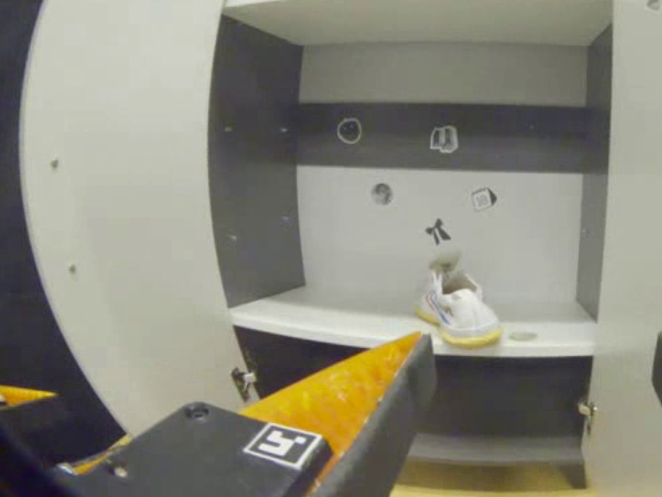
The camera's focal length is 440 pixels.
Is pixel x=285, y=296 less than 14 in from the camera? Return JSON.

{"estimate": false}

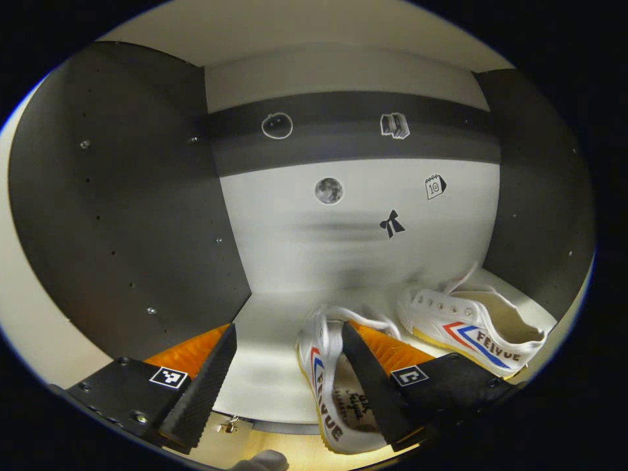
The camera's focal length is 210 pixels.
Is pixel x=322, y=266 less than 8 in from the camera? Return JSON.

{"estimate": false}

